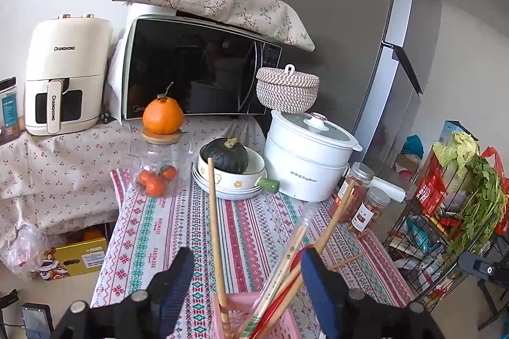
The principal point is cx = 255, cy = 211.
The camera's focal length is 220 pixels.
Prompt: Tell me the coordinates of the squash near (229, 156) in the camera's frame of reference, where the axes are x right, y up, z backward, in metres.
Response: (-0.035, 0.083, -0.449)

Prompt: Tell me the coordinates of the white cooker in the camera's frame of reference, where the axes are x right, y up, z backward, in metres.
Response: (0.132, 0.102, -0.461)

